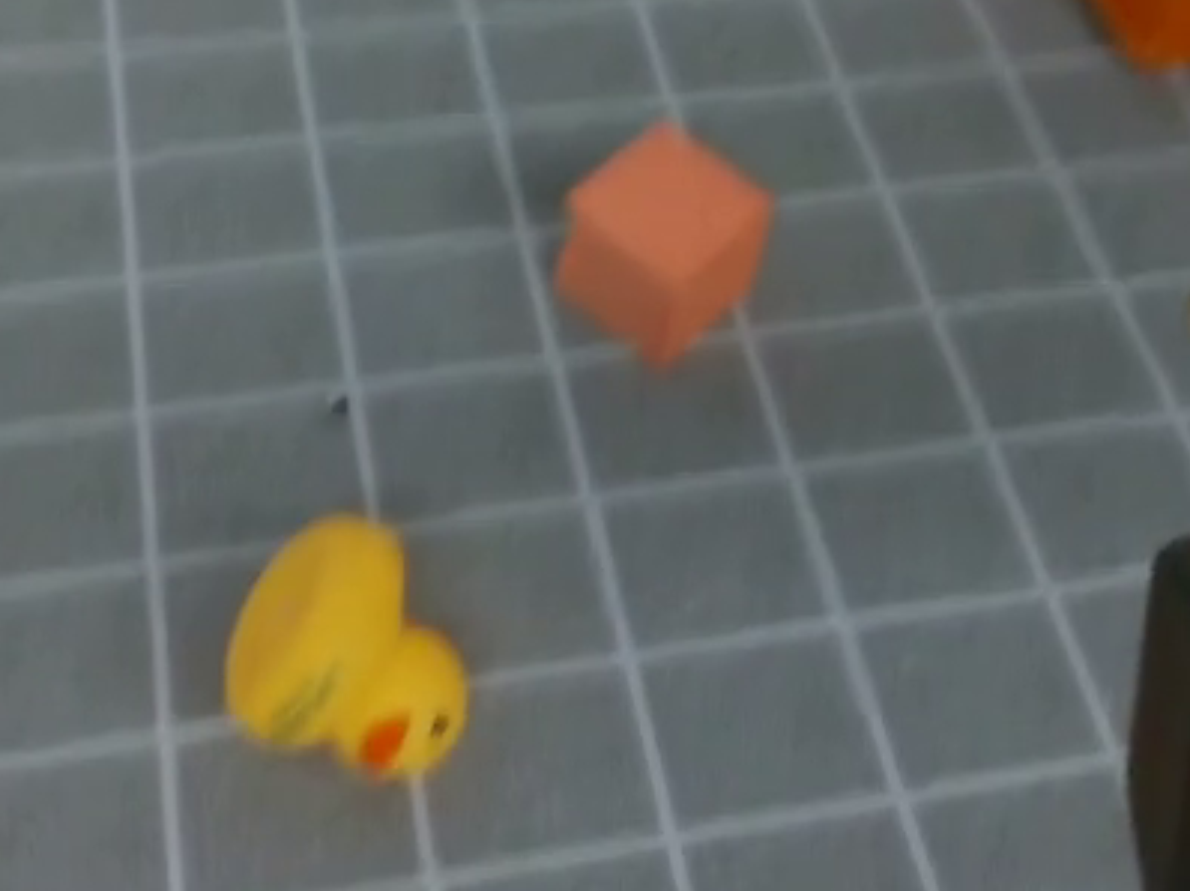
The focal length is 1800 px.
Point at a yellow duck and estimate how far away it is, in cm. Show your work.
Pixel: (327, 665)
Opposite edges: (243, 608), (466, 677)
Size in the image = sqrt((466 - 243)**2 + (677 - 608)**2) = 233 px
True size ~ 4.9 cm
Distance = focal length * true size / size in the image = 1800 * 4.9 / 233 = 37.9 cm
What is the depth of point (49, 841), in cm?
37.1
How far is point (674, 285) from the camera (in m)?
0.432
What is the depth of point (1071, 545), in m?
0.435
